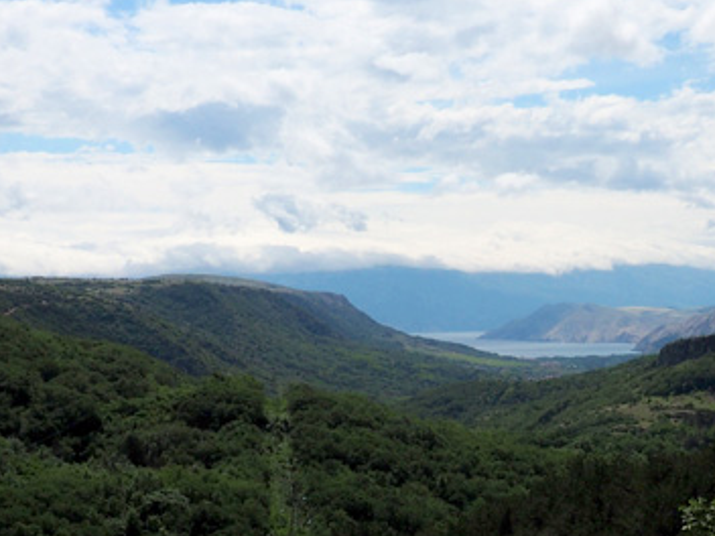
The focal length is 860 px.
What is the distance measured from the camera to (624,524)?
65602 mm

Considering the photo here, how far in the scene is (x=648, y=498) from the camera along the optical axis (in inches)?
2722

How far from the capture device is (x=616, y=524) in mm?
66880

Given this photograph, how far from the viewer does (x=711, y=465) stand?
71026 millimetres
